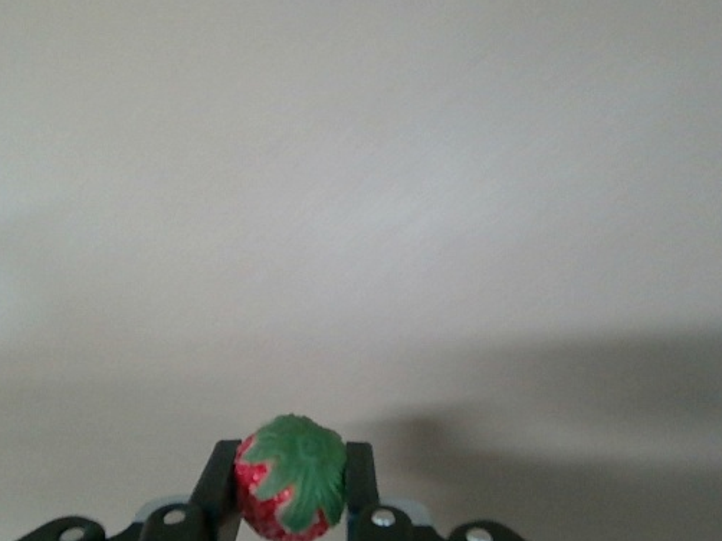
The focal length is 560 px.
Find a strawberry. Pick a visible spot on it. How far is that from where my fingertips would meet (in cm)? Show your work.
Where the fingertips would meet: at (296, 475), depth ~ 16.4 cm
Strawberry: at (289, 465), depth ~ 13.5 cm
Forward = object depth - fingertip depth = 13.5 - 16.4 = -2.9 cm
Right of the fingertips ~ 0.0 cm
Down from the fingertips ~ -1.3 cm
Distance = sqrt(forward**2 + right**2 + down**2) = sqrt((-2.9)**2 + 0.0**2 + (-1.3)**2) = 3.2 cm
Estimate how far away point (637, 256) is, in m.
0.20
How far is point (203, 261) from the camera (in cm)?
25.4
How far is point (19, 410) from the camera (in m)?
0.29
